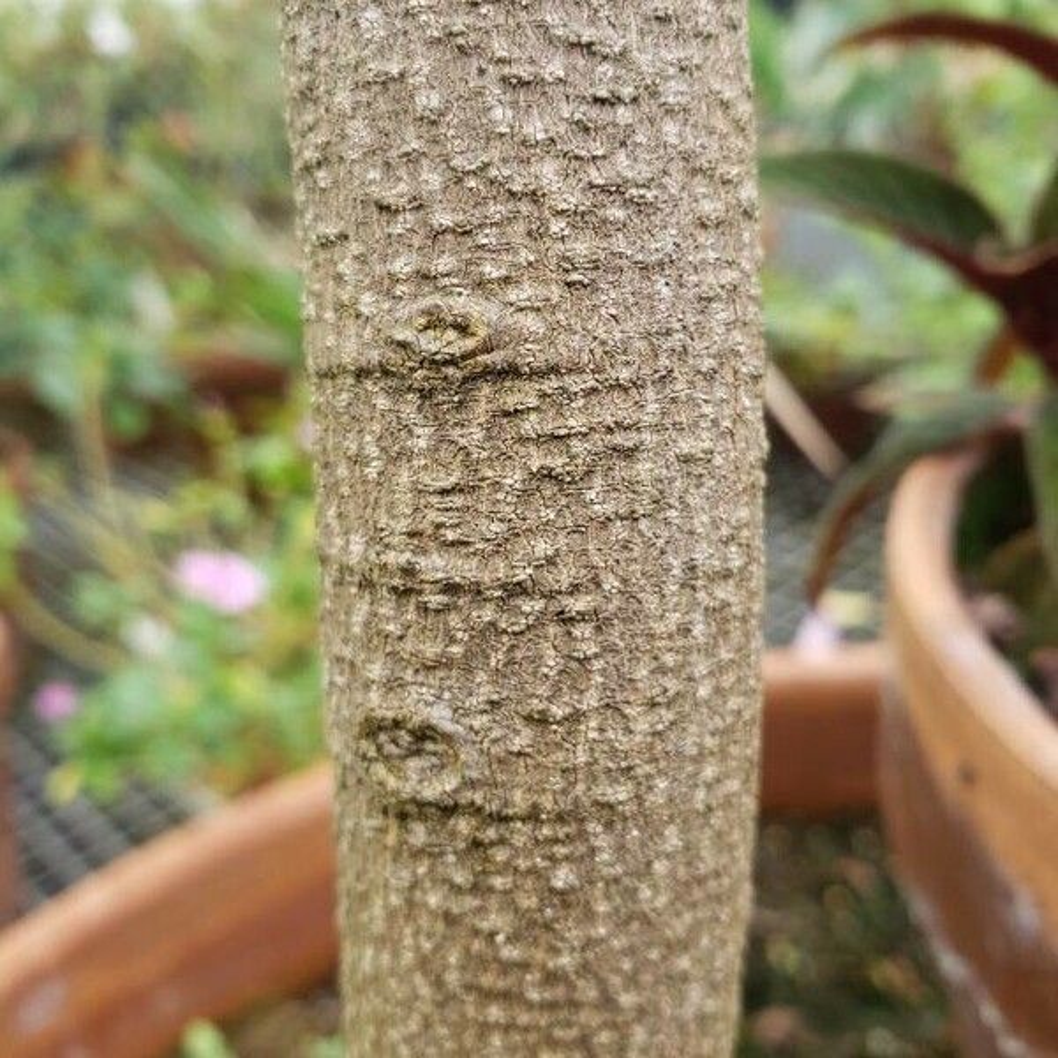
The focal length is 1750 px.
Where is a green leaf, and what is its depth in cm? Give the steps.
Location: (886, 196)
Endpoints: (762, 159), (1002, 233)
Apparent span = sqrt((1002 - 762)^2 + (233 - 159)^2) = 251 px
Physical span ≈ 5.6 cm
Depth = focal length * physical span / apparent span = 1750 * 5.6 / 251 = 39.0 cm
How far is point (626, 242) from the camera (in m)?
0.24
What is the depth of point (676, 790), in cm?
25.0
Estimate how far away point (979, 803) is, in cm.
32.3
